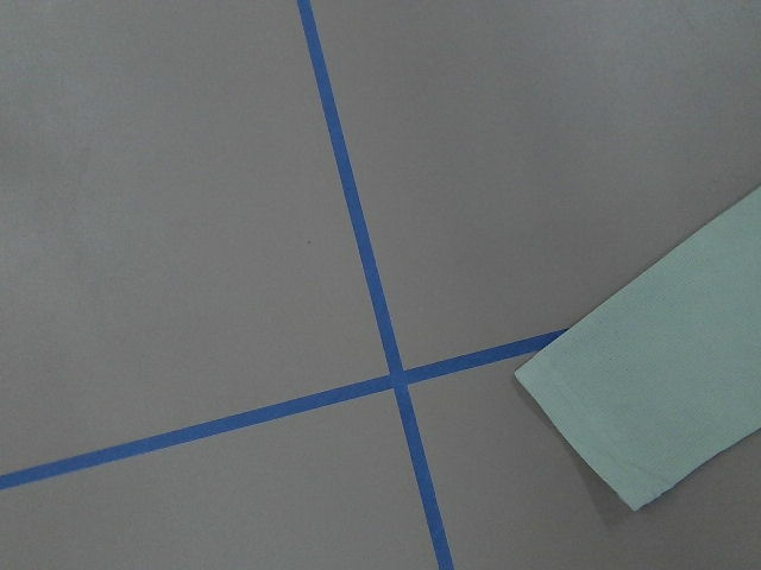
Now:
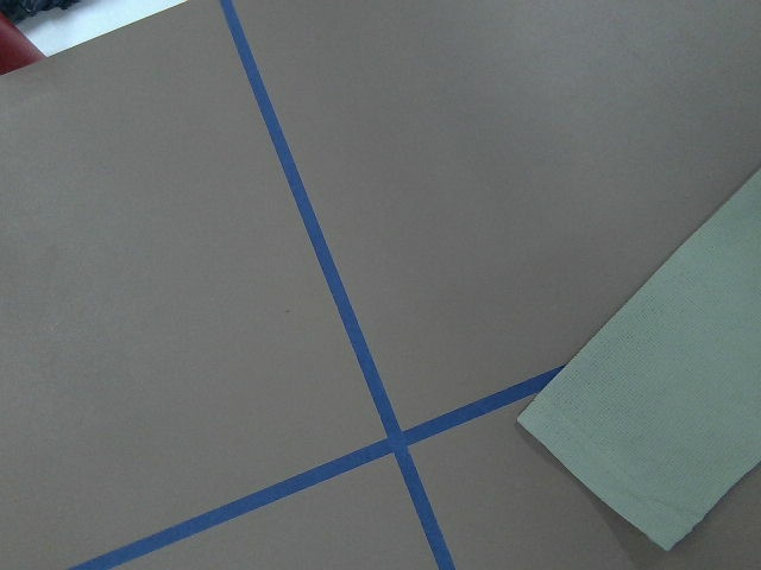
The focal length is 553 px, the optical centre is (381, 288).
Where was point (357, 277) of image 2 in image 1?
[380, 217]
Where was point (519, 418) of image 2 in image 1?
[516, 372]
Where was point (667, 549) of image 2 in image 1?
[634, 509]
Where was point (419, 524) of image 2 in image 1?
[408, 456]
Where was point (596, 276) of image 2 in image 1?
[613, 247]
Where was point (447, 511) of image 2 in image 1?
[436, 447]
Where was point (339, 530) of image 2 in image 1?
[334, 451]
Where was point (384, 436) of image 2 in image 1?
[387, 372]
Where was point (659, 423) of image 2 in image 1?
[648, 395]
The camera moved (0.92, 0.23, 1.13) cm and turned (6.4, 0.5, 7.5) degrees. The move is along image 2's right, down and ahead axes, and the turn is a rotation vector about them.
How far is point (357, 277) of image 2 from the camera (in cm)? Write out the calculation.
Match in image 1: (380, 217)
Lens distortion: small
With the camera's turn undone = (380, 217) rotated by (-6.4, -0.5, -7.5) degrees = (370, 280)
Shift in x = 370 - 357 = 13 px
Pixels from centre = 370 - 381 = -11 px
Depth = (focal length * move right - pixels from centre * move ahead) / shift = (553 * 0.92 - (-11) * 1.13) / 13 = (508.76 - (-12.43)) / 13 = 521.19 / 13 = 40.1 cm
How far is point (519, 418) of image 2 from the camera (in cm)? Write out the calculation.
Match in image 1: (516, 372)
Lens distortion: small
With the camera's turn undone = (516, 372) rotated by (-6.4, -0.5, -7.5) degrees = (528, 418)
Shift in x = 528 - 519 = 9 px, too small to triangulate
Estimated depth ~ 36.6 cm
